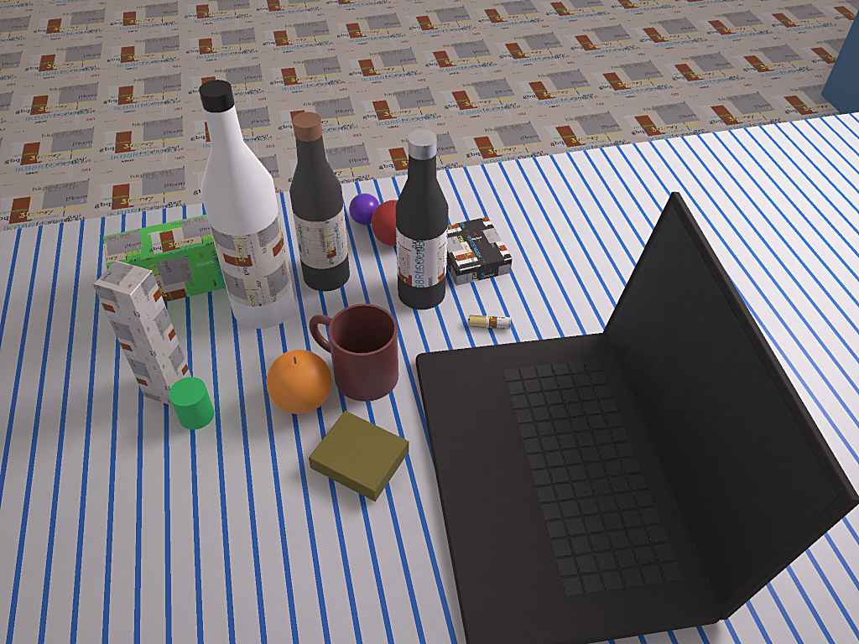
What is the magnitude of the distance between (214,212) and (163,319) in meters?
0.12

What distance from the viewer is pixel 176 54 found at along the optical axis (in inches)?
104.13

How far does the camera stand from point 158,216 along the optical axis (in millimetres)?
1045

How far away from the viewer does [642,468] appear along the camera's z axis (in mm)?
774

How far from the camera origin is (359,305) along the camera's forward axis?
82.7 centimetres

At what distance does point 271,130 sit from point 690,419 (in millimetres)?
1920

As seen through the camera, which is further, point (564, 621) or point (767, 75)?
point (767, 75)

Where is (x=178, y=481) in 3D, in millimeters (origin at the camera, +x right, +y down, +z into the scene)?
(-257, 163, 771)

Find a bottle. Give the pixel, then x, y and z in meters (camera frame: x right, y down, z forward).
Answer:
(318,210), at (-0.126, -0.127, 0.855)

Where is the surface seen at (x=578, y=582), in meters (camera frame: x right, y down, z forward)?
(0.137, 0.239, 0.692)

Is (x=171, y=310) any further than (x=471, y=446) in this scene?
Yes

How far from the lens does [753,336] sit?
2.050ft

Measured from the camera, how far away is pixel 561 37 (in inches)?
108.58

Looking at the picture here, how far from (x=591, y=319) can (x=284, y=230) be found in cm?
42.8

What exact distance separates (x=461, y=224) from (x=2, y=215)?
162.3cm

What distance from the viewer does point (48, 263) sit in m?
0.98

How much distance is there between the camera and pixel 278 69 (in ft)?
8.49

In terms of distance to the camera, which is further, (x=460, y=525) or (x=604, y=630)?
(x=460, y=525)
